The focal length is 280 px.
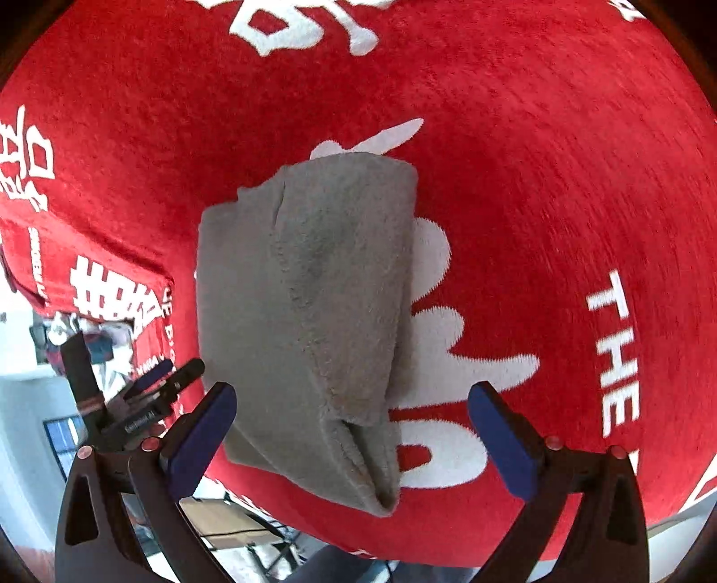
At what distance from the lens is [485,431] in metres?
0.095

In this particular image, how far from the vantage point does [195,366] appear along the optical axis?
0.241 m

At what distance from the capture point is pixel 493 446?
0.286 ft

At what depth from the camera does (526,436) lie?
7.1 centimetres

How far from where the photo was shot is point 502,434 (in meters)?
0.081

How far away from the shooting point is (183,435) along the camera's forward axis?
7.1 centimetres

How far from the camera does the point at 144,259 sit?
1.256ft

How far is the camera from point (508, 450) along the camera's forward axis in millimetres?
76
